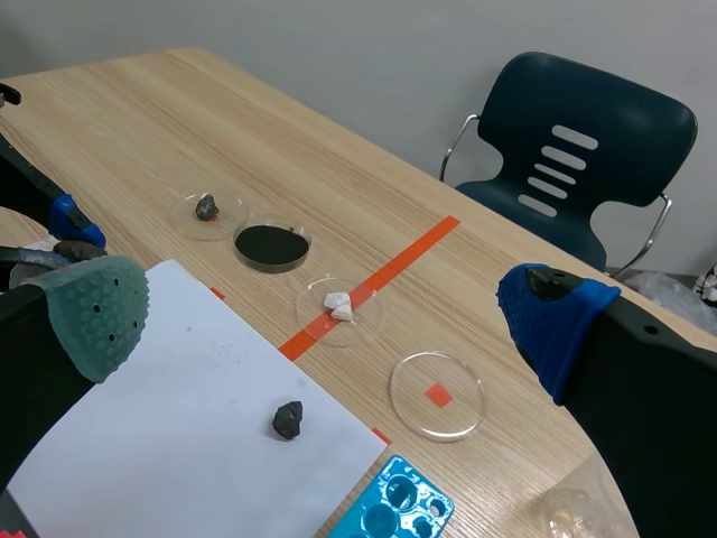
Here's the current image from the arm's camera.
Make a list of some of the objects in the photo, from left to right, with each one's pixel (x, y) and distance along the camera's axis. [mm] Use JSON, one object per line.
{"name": "clear plastic container", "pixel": [19, 274], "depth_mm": 194}
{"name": "black rock", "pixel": [75, 251], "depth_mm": 216}
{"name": "white paper sheet", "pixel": [206, 429], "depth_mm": 354}
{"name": "black rock", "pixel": [206, 209], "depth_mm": 517}
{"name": "clear petri dish", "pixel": [233, 212], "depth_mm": 548}
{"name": "petri dish with black powder", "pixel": [269, 244], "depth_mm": 510}
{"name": "black rock", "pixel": [288, 417], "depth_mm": 353}
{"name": "white crumpled piece", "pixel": [333, 300], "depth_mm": 457}
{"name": "white crumpled piece", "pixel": [344, 312], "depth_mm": 449}
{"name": "clear petri dish", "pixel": [368, 322], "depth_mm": 461}
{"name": "blue plastic tray", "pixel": [399, 502], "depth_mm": 272}
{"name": "clear petri dish", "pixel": [436, 393], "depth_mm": 414}
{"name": "dark green chair", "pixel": [571, 139], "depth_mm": 1076}
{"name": "clear plastic container", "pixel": [587, 502], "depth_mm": 359}
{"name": "clear plastic bag", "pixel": [663, 290], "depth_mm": 1633}

